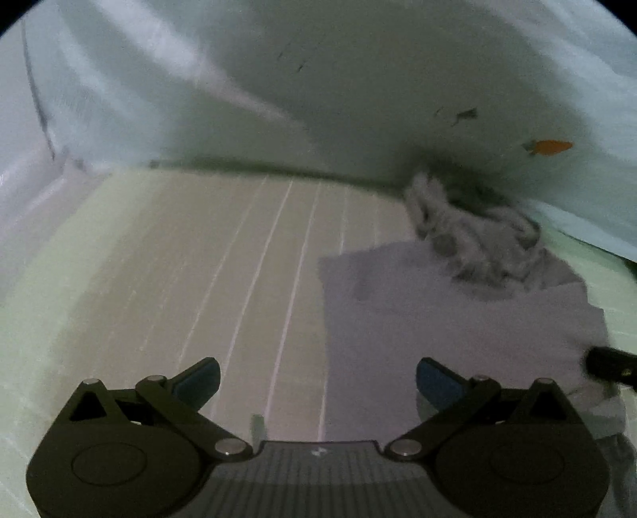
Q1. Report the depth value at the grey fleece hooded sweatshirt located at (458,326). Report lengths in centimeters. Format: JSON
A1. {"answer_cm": 22.8}

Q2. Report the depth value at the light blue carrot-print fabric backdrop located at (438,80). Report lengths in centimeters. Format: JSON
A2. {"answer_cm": 24.1}

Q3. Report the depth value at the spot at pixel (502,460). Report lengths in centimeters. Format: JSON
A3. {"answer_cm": 4.7}

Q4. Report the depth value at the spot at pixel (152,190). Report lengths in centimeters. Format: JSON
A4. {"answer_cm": 35.9}

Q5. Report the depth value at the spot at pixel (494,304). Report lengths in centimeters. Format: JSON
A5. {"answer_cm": 24.8}

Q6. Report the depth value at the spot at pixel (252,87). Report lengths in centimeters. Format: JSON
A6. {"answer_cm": 29.1}

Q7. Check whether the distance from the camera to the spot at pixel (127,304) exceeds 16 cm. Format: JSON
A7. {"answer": true}

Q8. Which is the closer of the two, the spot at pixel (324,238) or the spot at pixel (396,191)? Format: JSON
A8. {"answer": "spot at pixel (324,238)"}

